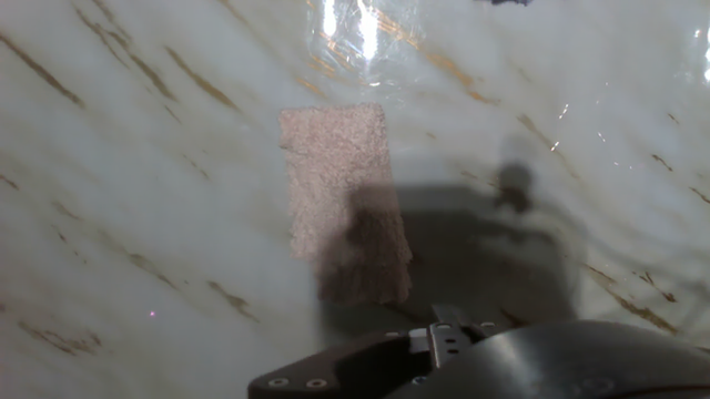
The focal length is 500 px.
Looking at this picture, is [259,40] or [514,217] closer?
[259,40]

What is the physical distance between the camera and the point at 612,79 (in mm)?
402

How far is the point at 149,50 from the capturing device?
40.0 centimetres

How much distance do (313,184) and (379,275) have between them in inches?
3.55

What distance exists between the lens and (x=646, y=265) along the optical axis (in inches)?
16.98

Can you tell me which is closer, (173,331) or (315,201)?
(315,201)

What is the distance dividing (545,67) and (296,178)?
0.217 m

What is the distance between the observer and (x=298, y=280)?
1.428 feet

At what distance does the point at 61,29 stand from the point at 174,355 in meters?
0.286

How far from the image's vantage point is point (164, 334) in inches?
17.51

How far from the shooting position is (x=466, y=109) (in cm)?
40.8

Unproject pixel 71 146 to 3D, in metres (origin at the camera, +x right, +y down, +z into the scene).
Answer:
(-0.239, -0.045, 0.414)

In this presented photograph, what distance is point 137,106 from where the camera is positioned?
408 mm

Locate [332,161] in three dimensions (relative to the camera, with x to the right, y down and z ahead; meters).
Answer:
(-0.023, -0.031, 0.379)

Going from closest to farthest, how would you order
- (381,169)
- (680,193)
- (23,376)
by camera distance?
1. (381,169)
2. (680,193)
3. (23,376)

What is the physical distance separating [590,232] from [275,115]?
0.282m

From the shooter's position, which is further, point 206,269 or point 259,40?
point 206,269

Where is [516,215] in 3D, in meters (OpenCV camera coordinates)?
(0.130, 0.012, 0.424)

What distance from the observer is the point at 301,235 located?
409mm

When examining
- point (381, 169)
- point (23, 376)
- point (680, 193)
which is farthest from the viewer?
point (23, 376)

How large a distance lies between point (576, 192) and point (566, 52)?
114mm

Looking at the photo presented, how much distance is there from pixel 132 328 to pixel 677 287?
47.6 centimetres

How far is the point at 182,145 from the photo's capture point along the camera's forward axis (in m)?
0.414
